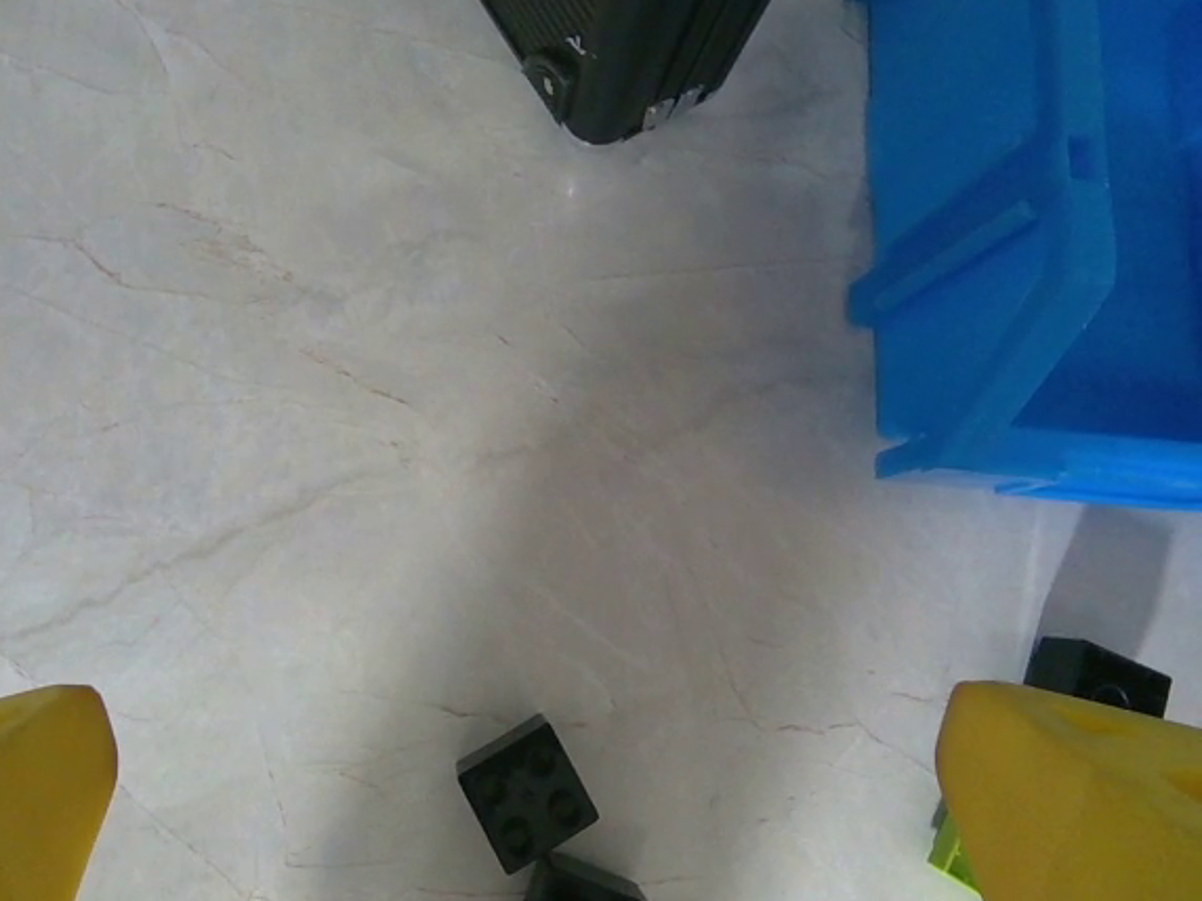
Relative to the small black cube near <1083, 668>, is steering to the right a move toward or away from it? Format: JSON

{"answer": "toward"}

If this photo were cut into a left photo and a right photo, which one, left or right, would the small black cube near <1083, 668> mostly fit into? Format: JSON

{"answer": "right"}

